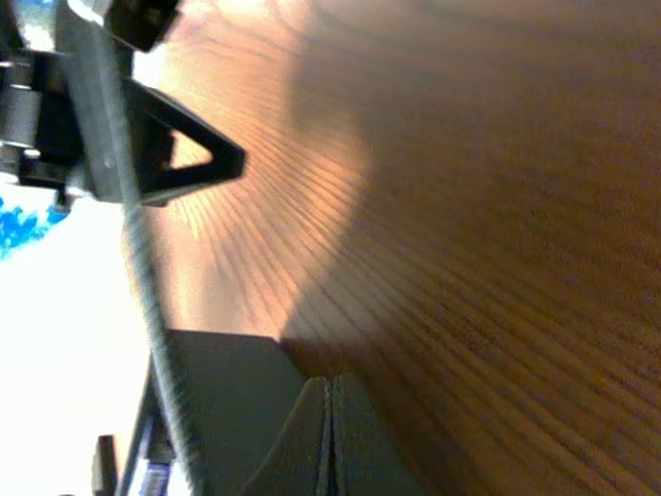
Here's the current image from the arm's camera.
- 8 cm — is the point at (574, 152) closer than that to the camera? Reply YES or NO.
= NO
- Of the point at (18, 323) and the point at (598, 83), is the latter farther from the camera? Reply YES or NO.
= NO
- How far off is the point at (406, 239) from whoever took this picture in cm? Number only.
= 21.1
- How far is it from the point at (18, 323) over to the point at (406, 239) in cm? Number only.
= 124.9
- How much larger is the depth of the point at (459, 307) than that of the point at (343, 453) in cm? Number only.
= 11.5
